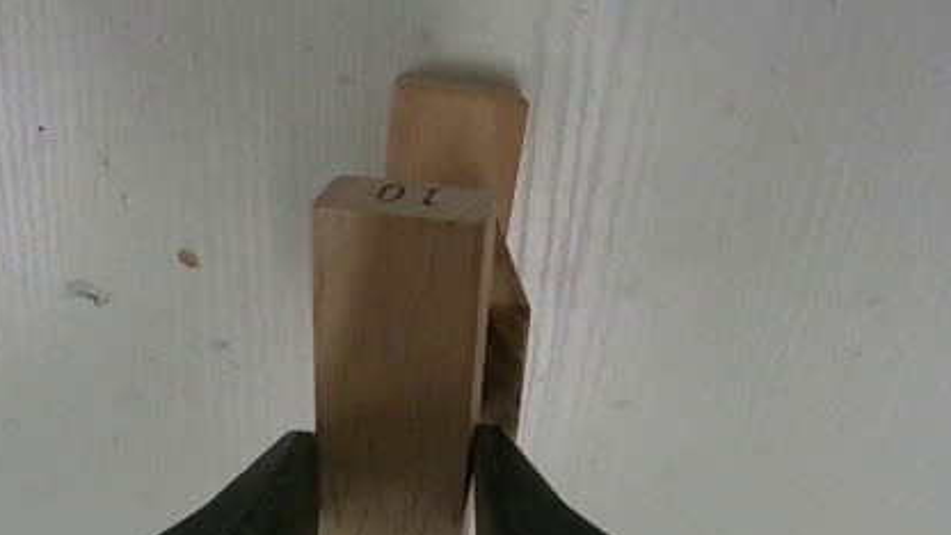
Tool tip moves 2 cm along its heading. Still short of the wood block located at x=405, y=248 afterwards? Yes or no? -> No.
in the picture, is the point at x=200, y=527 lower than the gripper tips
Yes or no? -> Yes.
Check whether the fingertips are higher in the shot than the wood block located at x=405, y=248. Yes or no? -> No.
